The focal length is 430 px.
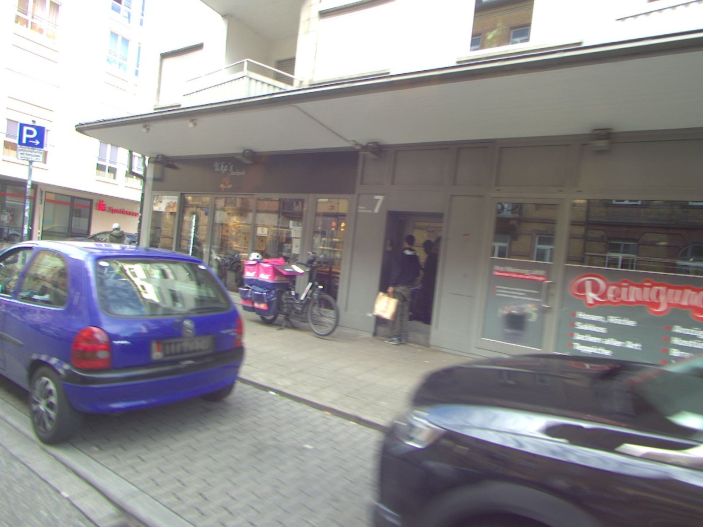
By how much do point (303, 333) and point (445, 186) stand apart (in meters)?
3.42

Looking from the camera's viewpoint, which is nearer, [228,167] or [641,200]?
[641,200]

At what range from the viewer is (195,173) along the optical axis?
1093 centimetres

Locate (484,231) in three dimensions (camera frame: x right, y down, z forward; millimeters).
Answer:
(2112, -485, 6836)

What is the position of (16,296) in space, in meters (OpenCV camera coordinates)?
(-2.74, 0.26, 3.61)

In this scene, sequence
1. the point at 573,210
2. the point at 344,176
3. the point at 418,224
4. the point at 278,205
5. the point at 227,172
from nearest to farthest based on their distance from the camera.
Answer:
the point at 573,210, the point at 344,176, the point at 418,224, the point at 227,172, the point at 278,205

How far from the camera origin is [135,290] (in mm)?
4423

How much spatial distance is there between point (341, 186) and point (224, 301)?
15.7 feet

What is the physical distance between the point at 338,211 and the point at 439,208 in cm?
210

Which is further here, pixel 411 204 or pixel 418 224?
pixel 418 224

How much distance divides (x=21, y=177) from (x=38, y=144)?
15.9m

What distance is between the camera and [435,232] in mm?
10216

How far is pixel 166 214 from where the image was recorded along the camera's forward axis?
1218 centimetres

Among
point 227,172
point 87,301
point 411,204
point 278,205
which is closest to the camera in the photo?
point 87,301

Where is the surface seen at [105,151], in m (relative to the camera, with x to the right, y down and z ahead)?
(-13.26, -5.82, 23.86)

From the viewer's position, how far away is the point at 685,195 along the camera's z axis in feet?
18.0

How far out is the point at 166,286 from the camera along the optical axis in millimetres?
4676

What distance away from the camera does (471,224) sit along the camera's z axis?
701 centimetres

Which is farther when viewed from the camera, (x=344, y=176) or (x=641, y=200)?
(x=344, y=176)

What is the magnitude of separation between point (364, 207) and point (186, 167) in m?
5.43

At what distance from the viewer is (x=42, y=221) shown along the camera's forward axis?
77.8 ft

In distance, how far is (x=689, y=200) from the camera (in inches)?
214

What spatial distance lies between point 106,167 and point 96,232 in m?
4.27
